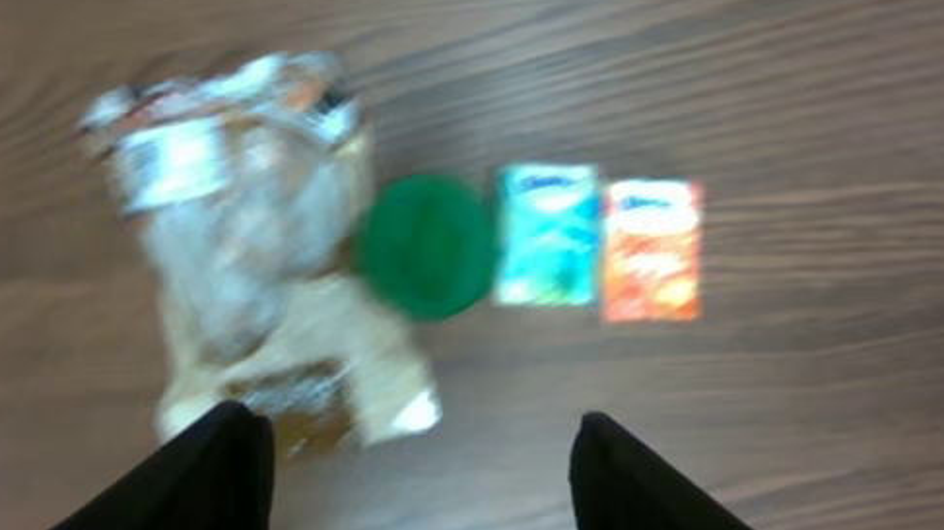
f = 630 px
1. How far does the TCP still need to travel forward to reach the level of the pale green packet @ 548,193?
23.1 cm.
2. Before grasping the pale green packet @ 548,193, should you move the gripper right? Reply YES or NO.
YES.
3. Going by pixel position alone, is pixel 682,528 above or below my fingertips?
Below.
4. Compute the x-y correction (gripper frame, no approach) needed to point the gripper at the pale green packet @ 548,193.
Right: 7.0 cm; down: 6.2 cm.
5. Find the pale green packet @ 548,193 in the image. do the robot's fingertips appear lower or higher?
Lower.
